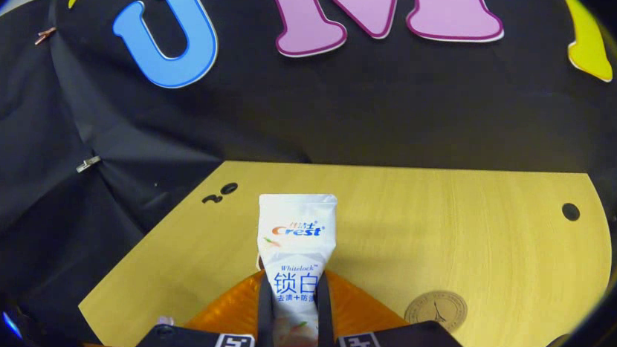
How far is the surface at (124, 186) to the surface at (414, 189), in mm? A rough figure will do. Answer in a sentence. distance from the surface at (124, 186) to the surface at (414, 189) is roughly 1034 millimetres
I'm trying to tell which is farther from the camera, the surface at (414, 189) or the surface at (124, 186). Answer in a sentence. Comparing the surface at (414, 189) with the surface at (124, 186), the object at greater depth is the surface at (124, 186).
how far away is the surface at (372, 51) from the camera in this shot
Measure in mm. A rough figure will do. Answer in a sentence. In camera coordinates, the surface at (372, 51) has a depth of 323 millimetres.
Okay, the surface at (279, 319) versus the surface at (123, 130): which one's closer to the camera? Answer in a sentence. Weighing the surface at (279, 319) against the surface at (123, 130) for camera distance, the nearer is the surface at (279, 319).
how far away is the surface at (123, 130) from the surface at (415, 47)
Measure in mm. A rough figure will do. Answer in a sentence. From the surface at (415, 47) to the surface at (123, 130) it is 879 millimetres.
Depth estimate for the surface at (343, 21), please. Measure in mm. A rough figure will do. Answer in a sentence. In this image, the depth of the surface at (343, 21) is roughly 290 millimetres.
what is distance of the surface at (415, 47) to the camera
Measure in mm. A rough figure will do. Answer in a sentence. The z-distance from the camera to the surface at (415, 47) is 294 millimetres.
